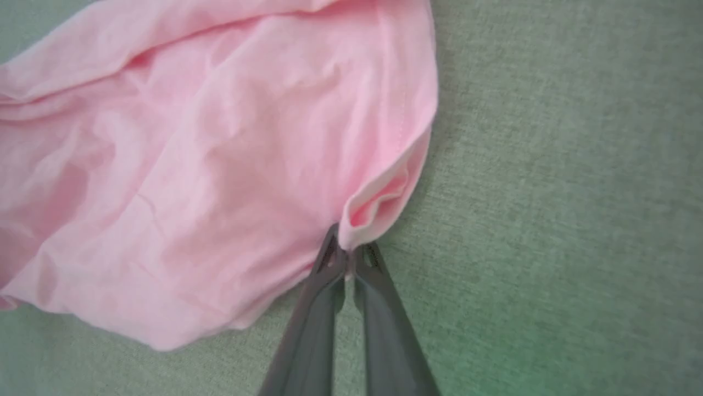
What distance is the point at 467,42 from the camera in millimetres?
94

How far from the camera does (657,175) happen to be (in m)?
0.075

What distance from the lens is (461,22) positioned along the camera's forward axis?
0.095m

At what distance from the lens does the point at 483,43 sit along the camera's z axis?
0.092 metres

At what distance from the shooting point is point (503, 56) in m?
0.090

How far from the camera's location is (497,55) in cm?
9.0
